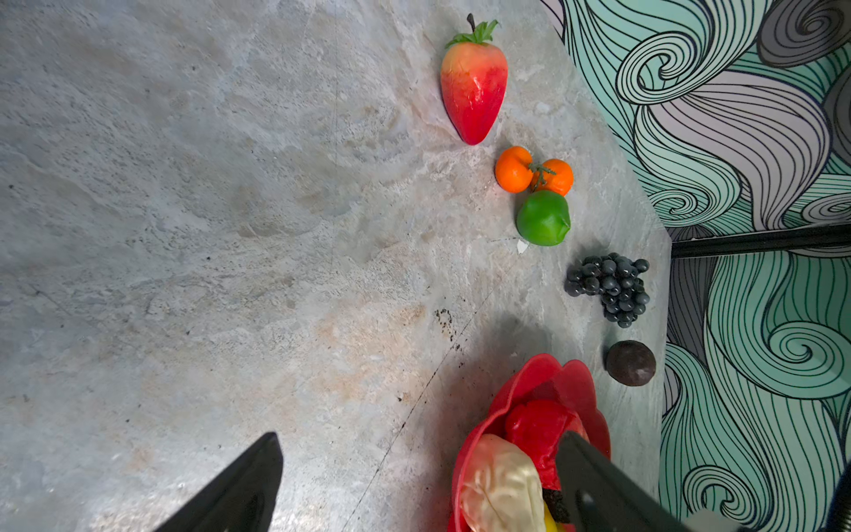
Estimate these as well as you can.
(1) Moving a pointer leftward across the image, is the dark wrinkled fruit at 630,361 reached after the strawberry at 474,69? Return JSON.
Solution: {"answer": "no"}
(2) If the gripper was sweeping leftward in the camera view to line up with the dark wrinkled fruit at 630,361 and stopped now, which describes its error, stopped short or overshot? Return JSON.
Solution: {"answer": "overshot"}
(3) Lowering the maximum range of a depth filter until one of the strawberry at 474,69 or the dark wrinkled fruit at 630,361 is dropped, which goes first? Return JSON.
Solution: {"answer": "the dark wrinkled fruit"}
